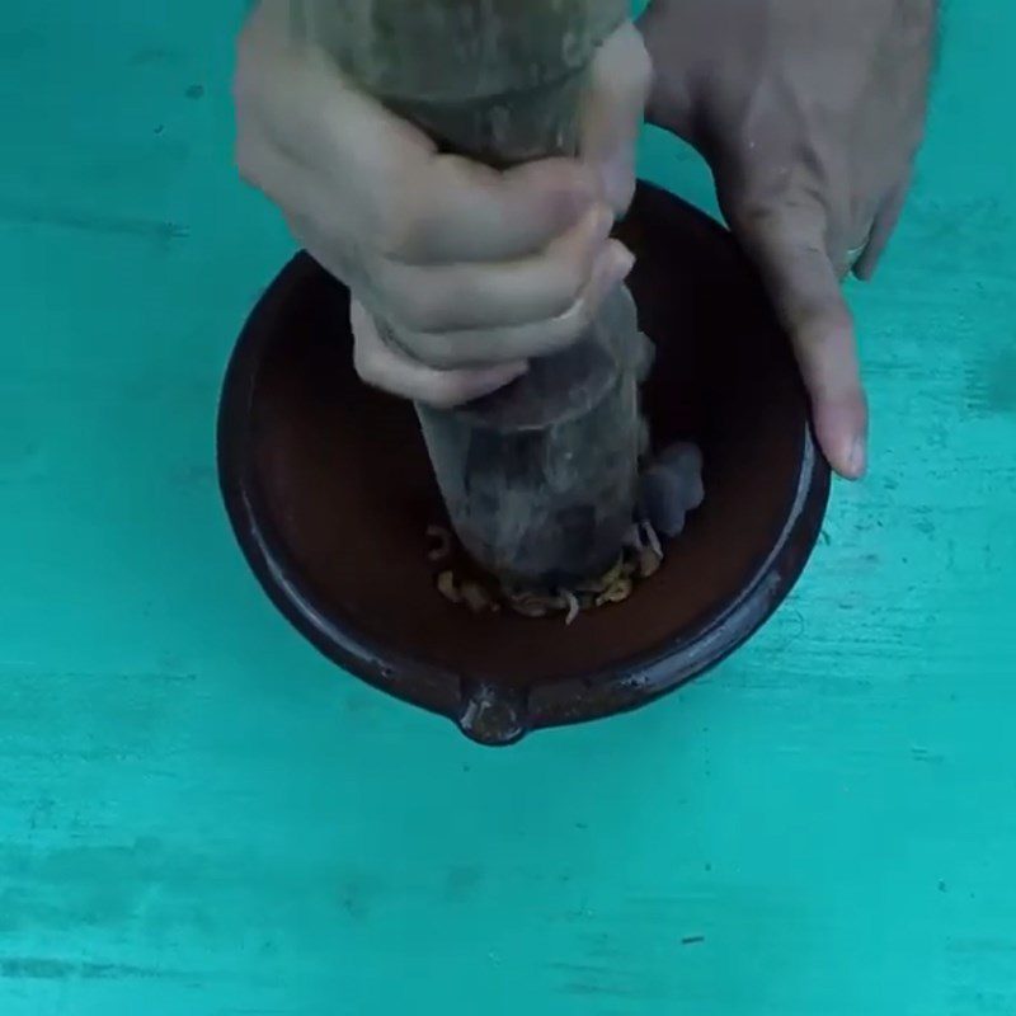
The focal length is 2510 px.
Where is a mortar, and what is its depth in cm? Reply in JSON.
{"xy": [381, 499], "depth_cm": 73.7}
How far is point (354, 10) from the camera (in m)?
0.49
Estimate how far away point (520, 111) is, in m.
0.52
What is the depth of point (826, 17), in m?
0.76
